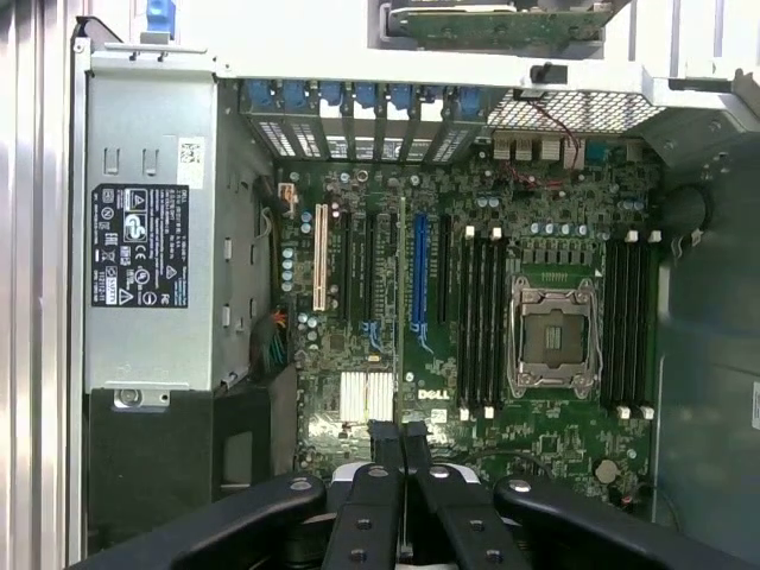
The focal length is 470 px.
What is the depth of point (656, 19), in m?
0.415
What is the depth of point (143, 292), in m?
0.243
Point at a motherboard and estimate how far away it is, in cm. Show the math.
Pixel: (455, 299)
Edge pixels: (283, 308), (651, 320)
Size in the image = √((651 − 283)² + (320 − 308)²) = 368 px
Actual size ≈ 31.0 cm
Distance from the camera = focal length × actual size ÷ size in the image = 470 × 31.0 ÷ 368 = 39.6 cm
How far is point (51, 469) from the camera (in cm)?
40.5
